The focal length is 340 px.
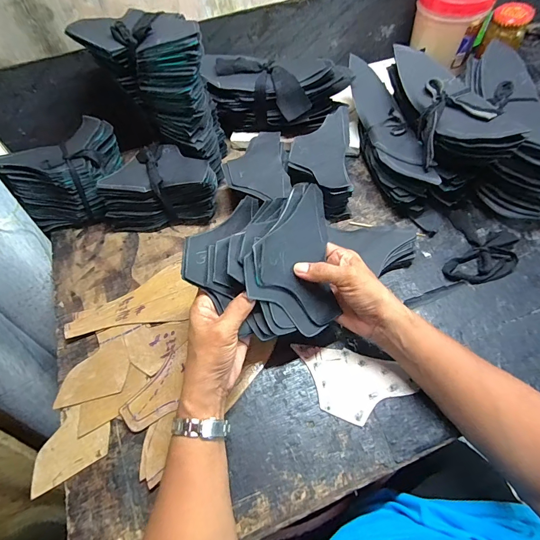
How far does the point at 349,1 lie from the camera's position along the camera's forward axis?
0.601 m

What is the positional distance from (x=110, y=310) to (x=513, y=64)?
671 mm

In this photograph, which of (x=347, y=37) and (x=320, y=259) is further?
(x=347, y=37)

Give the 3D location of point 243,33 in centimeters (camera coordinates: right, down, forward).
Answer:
(-4.6, -40.9, 58.2)

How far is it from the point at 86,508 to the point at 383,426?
1.025ft

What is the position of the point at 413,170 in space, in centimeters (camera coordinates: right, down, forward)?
(19.8, -13.7, 46.5)

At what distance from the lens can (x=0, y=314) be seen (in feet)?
1.569

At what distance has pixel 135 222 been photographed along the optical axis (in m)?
0.510

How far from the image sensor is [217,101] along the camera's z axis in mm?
545

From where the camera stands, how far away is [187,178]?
0.456 m

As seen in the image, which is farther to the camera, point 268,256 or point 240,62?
point 240,62

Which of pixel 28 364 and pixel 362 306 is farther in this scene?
pixel 28 364

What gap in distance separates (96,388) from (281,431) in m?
0.222

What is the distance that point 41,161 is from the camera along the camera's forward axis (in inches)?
18.38

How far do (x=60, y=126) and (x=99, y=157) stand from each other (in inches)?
7.10

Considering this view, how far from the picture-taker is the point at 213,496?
0.976 feet

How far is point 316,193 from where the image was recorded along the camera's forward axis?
1.192ft

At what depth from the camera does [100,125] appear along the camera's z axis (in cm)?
50.9

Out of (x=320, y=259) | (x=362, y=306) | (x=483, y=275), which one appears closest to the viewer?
(x=362, y=306)

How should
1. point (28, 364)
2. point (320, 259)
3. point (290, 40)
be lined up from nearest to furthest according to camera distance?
point (320, 259) → point (28, 364) → point (290, 40)

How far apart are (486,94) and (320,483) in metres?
0.554

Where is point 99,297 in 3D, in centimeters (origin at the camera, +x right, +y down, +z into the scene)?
(-23.6, 3.8, 46.5)

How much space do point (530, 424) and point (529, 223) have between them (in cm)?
30.9
